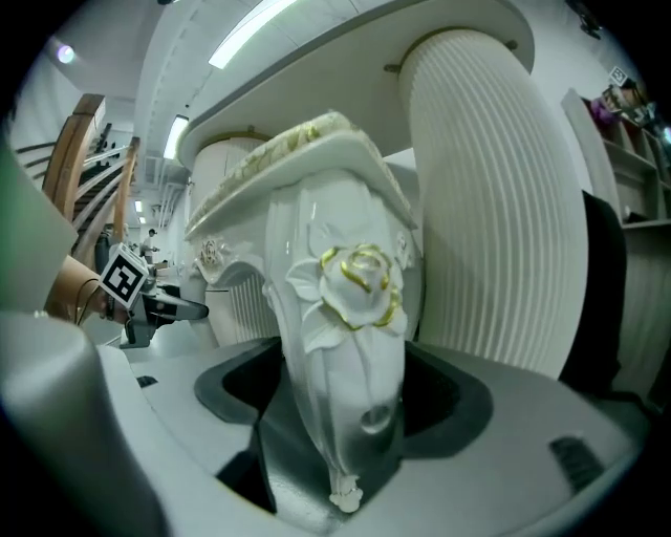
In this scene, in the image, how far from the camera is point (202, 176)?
0.340 metres

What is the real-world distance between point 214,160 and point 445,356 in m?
0.594

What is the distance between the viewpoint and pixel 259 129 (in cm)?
35.2

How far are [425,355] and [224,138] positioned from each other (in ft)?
2.034

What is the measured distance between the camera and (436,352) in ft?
0.206

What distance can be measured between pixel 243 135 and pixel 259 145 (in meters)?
0.057

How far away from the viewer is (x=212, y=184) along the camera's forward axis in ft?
1.114

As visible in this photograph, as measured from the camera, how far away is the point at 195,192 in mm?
347

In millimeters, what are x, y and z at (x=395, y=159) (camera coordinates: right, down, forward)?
(241, -438, 556)

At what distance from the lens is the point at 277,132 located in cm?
38.2

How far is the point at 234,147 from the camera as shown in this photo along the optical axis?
0.341 metres

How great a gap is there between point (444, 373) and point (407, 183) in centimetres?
66.9

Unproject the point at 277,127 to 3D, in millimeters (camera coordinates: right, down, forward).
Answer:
(-174, -409, 359)

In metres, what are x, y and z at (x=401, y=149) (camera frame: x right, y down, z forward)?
(0.238, -0.437, 0.487)

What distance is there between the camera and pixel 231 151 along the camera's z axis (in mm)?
340

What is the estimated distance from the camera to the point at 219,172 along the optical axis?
0.339m
